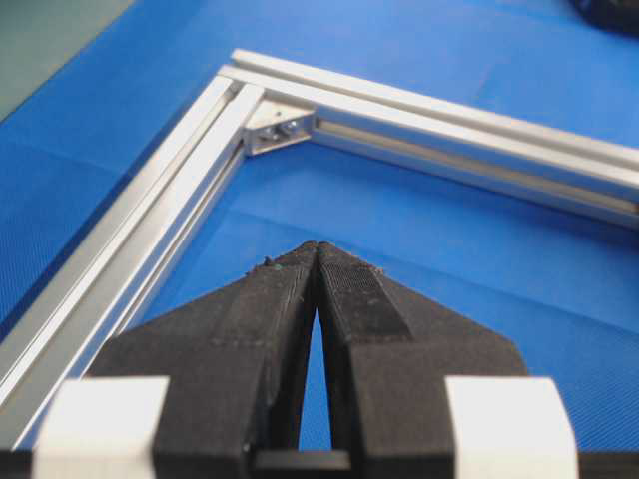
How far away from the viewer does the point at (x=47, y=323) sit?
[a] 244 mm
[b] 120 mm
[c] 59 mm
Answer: a
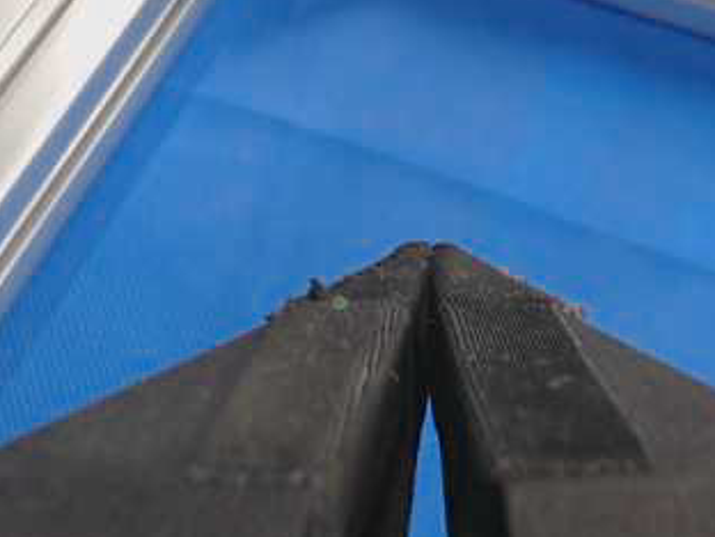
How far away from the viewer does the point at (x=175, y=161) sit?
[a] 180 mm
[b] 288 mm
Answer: b
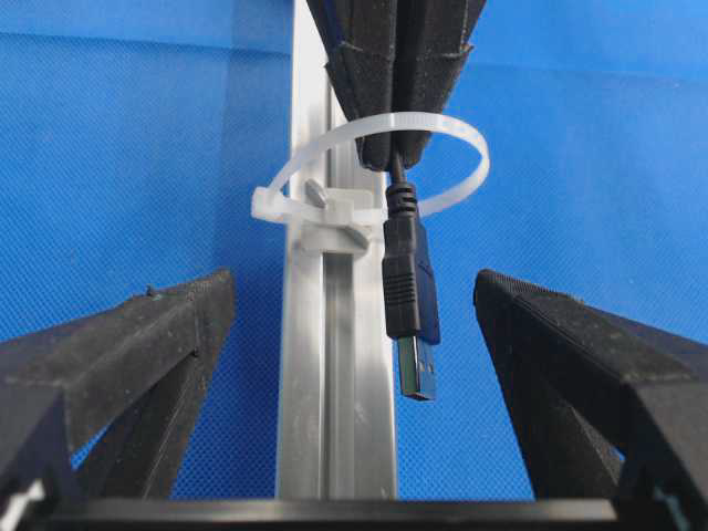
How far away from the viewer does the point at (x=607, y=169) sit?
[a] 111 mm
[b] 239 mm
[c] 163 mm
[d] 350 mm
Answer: b
